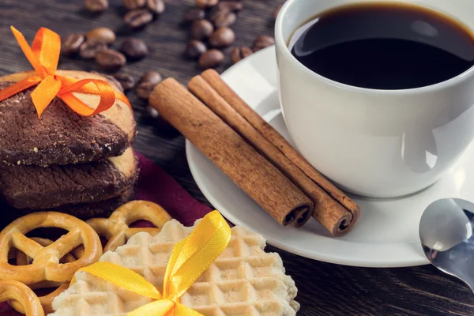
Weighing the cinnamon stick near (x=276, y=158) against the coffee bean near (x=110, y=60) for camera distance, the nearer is the cinnamon stick.
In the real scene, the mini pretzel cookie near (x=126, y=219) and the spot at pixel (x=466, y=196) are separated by 11.6 cm, point to point.
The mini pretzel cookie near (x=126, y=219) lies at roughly 33.3 cm from the camera.
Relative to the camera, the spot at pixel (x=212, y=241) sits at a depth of 30.1 cm.
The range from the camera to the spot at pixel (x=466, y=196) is 32.7 cm.
